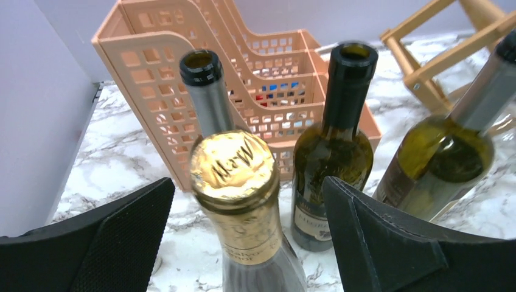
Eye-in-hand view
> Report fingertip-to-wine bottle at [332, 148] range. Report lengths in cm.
9.7 centimeters
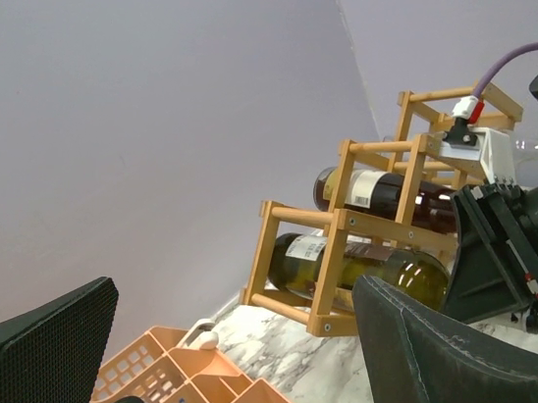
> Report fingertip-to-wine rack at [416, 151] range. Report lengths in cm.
39.5 centimeters
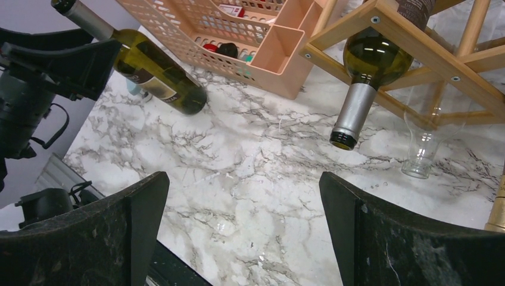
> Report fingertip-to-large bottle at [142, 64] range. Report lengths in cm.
34.2 centimeters
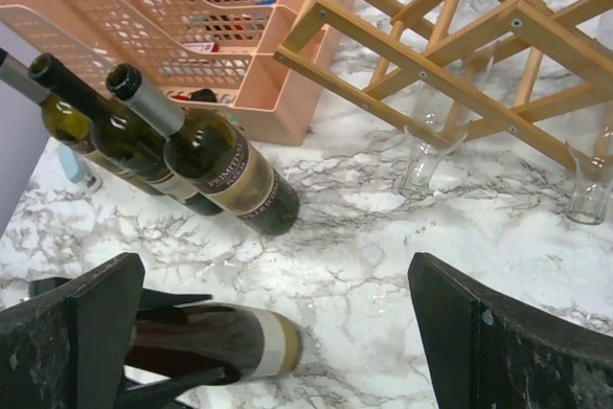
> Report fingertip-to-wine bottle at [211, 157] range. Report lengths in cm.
28.9 centimeters
